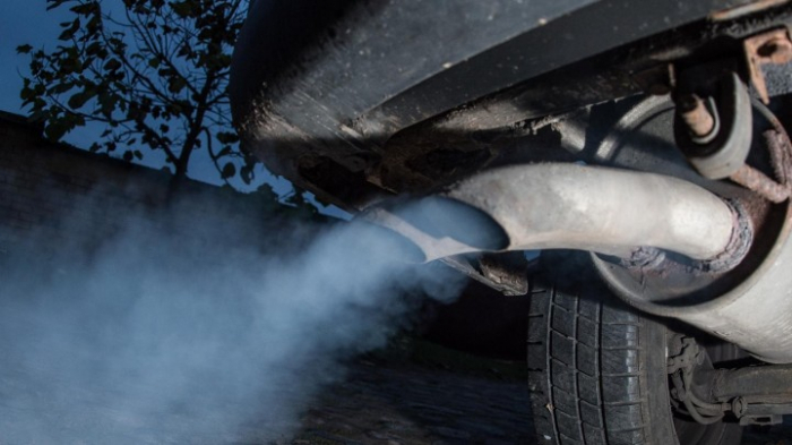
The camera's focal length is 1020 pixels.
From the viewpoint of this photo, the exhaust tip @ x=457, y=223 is 61.7 cm away.
